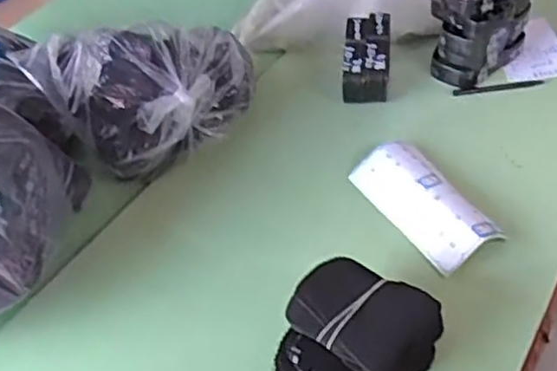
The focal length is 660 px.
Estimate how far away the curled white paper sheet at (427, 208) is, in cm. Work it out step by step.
Edge pixels: (372, 151), (473, 253)
Physical span: about 18.4 cm
Span in pixels = sqrt((473 - 372)^2 + (253 - 151)^2) = 144 px
Depth = focal length * physical span / span in pixels = 660 * 18.4 / 144 = 84.3 cm
